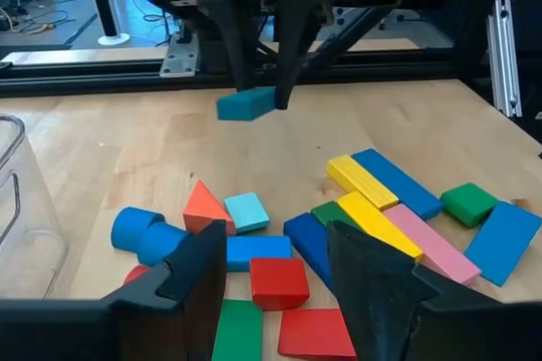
Aligning the fingers with the teal block at <246, 103>, as seen in the wrist camera, takes a vertical move of 3 centimetres up.
Measured sideways from the fingers, the position of the teal block at <246, 103> is 1 centimetre left.
Along where the gripper points, the separation between its tips and the teal block at <246, 103> is 11 centimetres.
